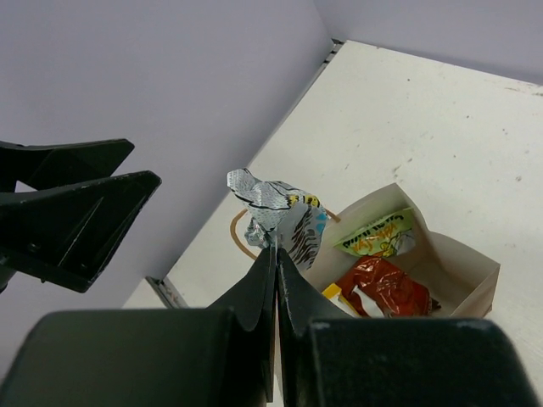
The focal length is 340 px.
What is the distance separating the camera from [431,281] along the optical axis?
1.575 feet

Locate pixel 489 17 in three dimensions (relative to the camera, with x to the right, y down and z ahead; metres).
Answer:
(0.320, -0.291, 0.501)

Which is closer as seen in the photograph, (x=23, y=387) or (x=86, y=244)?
(x=23, y=387)

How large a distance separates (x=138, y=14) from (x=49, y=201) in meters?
0.47

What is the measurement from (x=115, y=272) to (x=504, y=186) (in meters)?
0.76

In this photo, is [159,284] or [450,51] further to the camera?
[159,284]

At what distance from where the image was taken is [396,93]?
2.163 feet

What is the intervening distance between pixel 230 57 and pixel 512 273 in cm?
61.6

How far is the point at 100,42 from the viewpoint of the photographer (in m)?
0.51

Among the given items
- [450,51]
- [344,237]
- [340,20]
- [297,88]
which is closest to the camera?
[344,237]

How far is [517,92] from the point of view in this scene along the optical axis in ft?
1.79

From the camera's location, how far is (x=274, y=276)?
10.7cm

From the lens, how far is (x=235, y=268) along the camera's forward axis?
2.257ft

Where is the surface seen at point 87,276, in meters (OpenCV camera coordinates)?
(-0.118, 0.042, 0.205)

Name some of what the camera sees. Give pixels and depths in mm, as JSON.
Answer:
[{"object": "crumpled grey foil-like scrap", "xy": [284, 213], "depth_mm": 151}, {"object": "pale green packet", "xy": [377, 235], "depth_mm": 350}, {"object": "red-and-white chip bag", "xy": [386, 284], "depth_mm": 329}]

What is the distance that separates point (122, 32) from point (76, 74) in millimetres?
98

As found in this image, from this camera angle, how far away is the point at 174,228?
78.2cm

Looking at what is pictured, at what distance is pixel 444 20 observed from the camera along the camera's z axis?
0.56 metres
